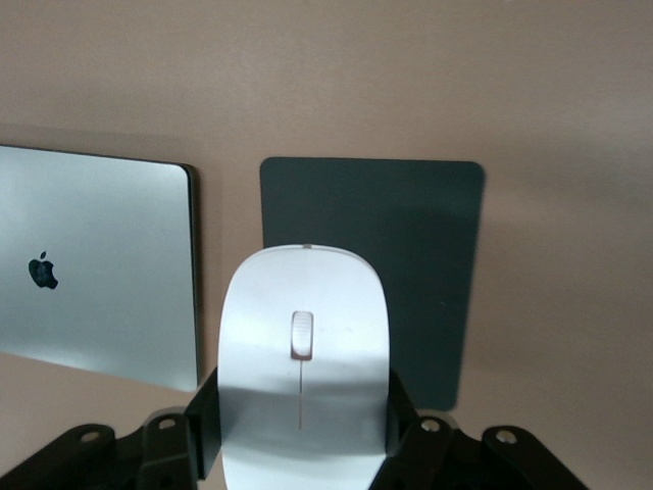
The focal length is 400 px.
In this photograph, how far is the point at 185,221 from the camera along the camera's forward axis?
316mm

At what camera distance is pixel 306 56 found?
0.891 feet

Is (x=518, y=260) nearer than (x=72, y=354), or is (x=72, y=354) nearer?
(x=518, y=260)

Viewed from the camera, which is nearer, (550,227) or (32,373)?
(550,227)

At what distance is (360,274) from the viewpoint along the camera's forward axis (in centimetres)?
12.9

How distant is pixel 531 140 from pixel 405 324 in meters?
0.161

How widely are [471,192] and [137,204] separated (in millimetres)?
260

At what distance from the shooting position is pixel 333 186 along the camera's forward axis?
294mm

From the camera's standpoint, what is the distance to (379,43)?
261mm

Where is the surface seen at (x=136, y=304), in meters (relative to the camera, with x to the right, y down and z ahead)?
(-0.173, 0.049, 0.351)

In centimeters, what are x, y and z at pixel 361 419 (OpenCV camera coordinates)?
(1.0, 5.6, 12.9)

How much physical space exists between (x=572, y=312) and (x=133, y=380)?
0.399 metres

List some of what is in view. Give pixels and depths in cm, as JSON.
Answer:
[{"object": "white mouse", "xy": [302, 348], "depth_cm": 12.7}]

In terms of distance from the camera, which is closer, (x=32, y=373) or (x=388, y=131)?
(x=388, y=131)

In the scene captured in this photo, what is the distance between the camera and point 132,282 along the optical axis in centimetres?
34.5

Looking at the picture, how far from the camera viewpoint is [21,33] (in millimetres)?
306

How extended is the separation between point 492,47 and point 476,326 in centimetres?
19.7

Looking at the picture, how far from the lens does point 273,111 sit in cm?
28.7
